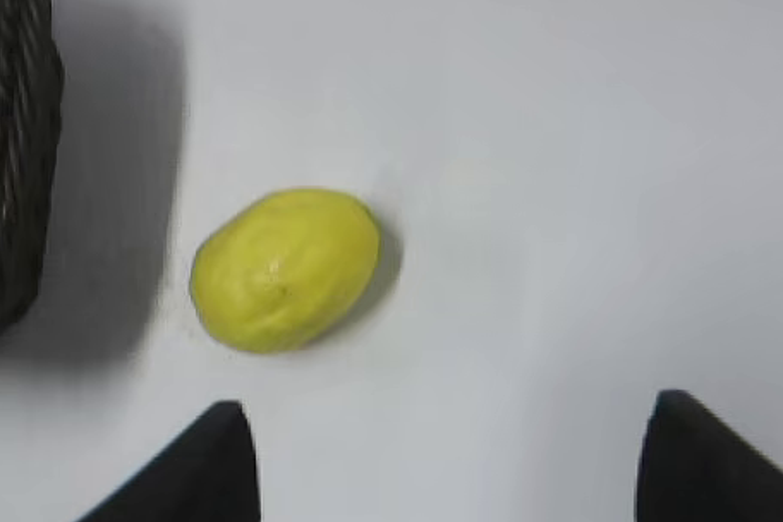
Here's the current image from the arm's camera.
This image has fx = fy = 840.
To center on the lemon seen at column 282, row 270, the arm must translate left.
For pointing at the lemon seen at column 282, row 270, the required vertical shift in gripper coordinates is down.
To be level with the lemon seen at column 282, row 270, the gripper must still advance 0.197 m.
